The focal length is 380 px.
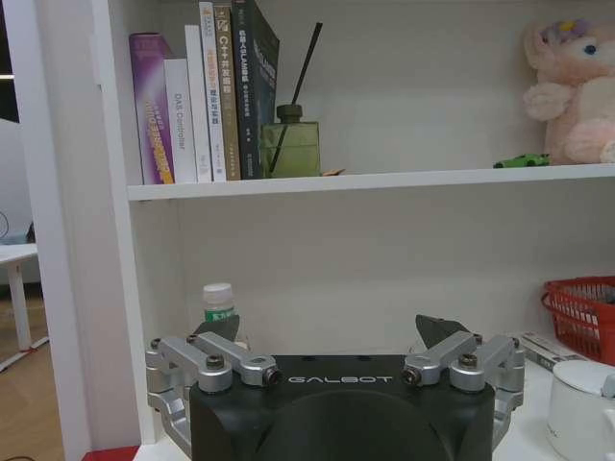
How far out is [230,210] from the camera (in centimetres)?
72.4

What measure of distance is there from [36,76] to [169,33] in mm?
246

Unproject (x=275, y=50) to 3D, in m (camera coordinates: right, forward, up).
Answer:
(-0.060, 0.669, 0.331)

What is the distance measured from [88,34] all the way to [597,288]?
3.675 ft

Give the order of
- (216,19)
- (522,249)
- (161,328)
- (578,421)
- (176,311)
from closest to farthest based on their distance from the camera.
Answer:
(578,421)
(216,19)
(161,328)
(176,311)
(522,249)

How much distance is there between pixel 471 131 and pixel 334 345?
509mm

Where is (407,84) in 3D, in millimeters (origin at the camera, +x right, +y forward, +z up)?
(190, 727, 292)

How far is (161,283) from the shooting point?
0.586 m

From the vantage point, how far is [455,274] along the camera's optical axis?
78.1 cm

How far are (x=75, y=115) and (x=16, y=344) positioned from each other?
121.02 inches

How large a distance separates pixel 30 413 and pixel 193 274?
1965 mm

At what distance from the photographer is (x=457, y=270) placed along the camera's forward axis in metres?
0.780

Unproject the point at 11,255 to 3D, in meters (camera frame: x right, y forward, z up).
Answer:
(-1.899, 2.391, -0.123)

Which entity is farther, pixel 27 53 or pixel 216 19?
pixel 27 53

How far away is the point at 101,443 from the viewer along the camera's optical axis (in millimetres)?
761

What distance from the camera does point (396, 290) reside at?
772mm

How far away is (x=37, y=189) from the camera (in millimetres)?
687

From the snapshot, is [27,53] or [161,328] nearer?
[161,328]

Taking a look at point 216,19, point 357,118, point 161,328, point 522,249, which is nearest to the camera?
point 216,19

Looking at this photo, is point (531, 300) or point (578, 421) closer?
point (578, 421)

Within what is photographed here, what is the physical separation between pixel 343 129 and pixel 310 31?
0.188m

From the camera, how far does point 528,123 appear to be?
2.481ft

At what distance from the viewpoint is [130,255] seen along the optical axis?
0.479 m
